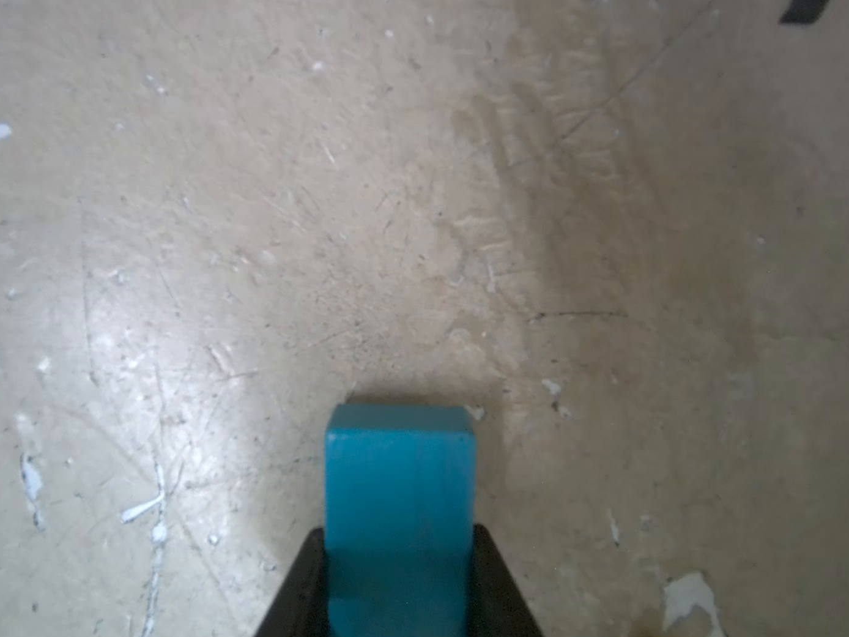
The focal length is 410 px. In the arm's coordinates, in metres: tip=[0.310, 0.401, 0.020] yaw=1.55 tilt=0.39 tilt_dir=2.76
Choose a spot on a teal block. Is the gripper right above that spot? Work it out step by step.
Teal block: pixel (399, 524)
Where the gripper would land: (393, 551)
Gap right in the picture ≈ 0.000 m
Gap up in the picture ≈ 0.013 m
Picture right, in the arm's axes = (cos(yaw), sin(yaw)) = (cos(1.55), sin(1.55)) = (0.021, 1.000)
Picture up, in the arm's axes = (-sin(yaw), cos(yaw)) = (-1.000, 0.021)
Move = gap right × picture right + gap up × picture up = 0.000 × (0.021, 1.000) + 0.013 × (-1.000, 0.021) = (-0.013, 0.000) m
Target = tip + move = (0.310, 0.401) + (-0.013, 0.000) = (0.297, 0.401) m
Length of the move = √((-0.013)² + 0.000²) = 0.013 m
Lined up (within 0.02 m)? 0.013 < 0.02, so yes
